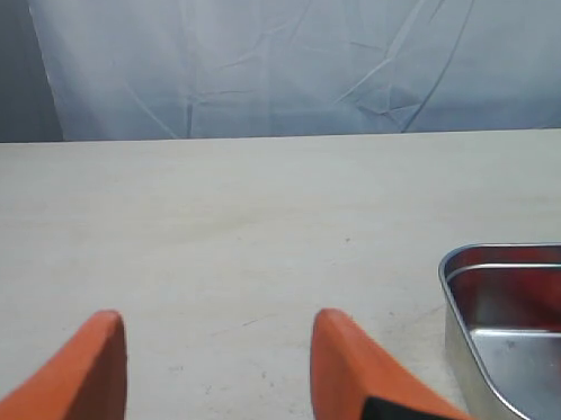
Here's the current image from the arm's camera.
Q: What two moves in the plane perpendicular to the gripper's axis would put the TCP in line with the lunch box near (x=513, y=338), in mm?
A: right: 200 millimetres / down: 142 millimetres
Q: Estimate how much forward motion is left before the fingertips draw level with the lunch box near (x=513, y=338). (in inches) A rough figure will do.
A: ~9 inches
